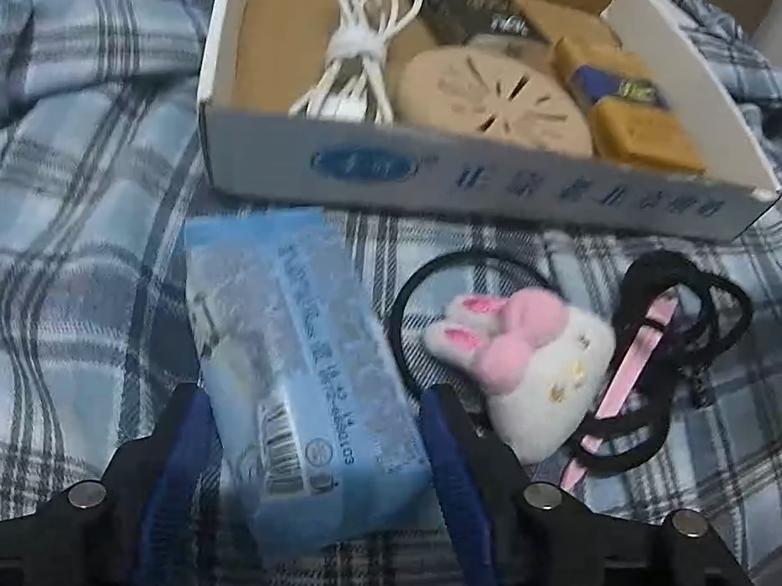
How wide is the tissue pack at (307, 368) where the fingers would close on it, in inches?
It measures about 1.7 in.
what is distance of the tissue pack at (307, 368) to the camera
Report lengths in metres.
Approximately 0.109 m.
